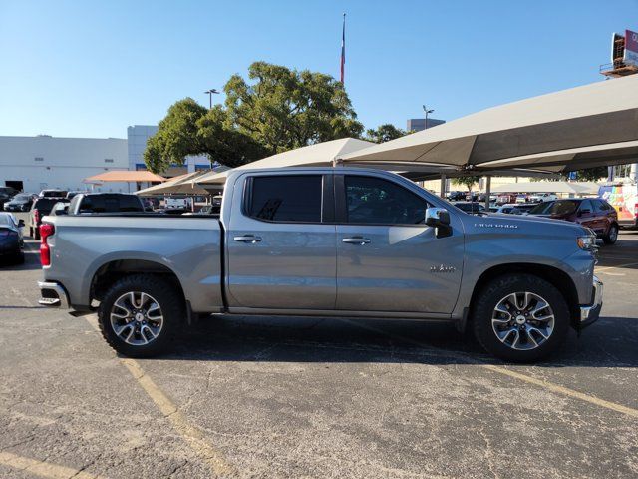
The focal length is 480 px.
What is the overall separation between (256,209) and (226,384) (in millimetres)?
1717

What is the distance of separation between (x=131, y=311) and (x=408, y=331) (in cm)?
322

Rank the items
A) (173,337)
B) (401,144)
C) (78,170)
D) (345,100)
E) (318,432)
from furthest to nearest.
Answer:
(78,170) → (345,100) → (401,144) → (173,337) → (318,432)

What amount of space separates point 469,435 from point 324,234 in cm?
218

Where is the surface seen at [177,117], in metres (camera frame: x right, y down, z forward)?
(-9.87, -8.55, 33.78)

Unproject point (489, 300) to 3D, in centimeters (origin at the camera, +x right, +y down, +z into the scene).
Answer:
(166, 59, 468)

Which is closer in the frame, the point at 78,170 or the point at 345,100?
the point at 345,100

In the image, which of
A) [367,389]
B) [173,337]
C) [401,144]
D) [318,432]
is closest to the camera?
[318,432]

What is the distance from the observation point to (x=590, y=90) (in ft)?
34.7

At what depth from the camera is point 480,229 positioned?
4.66m

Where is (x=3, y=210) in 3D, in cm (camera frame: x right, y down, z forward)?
(-2625, -245, 4016)

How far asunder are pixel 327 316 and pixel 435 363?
3.84 ft

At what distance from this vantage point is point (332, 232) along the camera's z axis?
4.70 m

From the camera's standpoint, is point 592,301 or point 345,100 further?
point 345,100

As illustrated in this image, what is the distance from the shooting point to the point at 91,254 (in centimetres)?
483

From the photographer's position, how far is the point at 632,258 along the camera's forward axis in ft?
43.6

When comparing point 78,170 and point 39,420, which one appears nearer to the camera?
point 39,420

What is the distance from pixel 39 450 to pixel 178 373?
1488mm

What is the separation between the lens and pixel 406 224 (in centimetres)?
474

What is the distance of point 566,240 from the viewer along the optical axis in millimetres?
4648

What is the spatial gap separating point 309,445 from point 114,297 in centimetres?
269

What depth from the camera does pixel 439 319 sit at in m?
4.80

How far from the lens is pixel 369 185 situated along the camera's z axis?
487 centimetres
